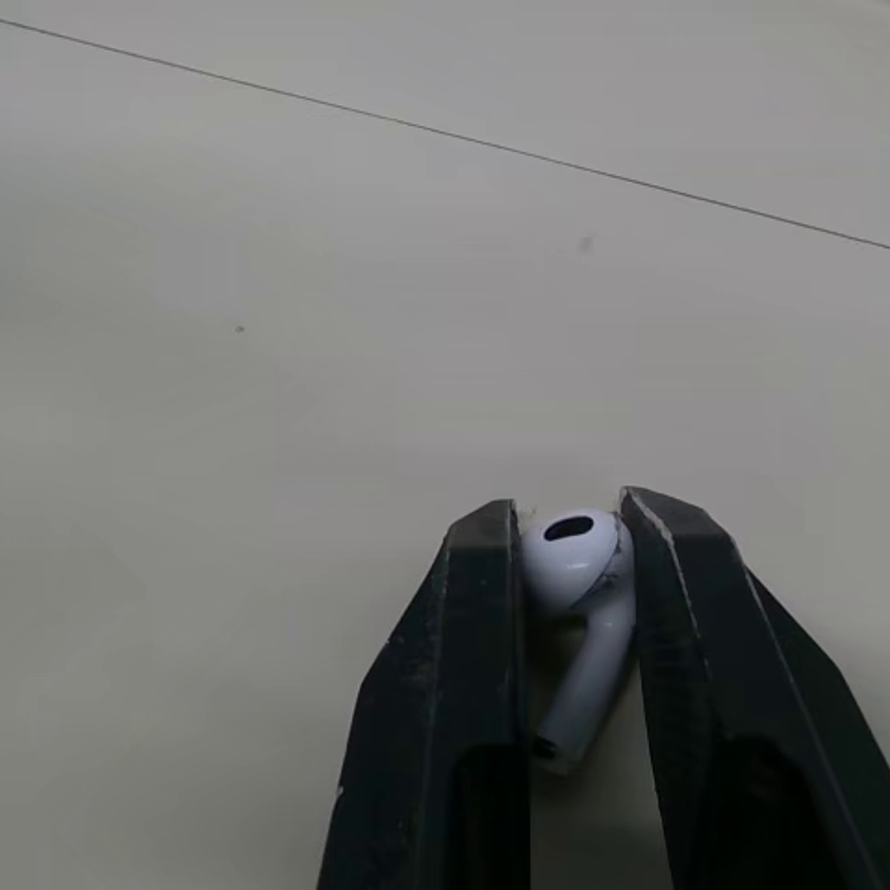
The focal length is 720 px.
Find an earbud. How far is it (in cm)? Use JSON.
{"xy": [579, 575], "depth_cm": 8.6}
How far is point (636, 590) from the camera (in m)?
0.086
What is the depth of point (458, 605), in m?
0.069
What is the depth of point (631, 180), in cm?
15.7
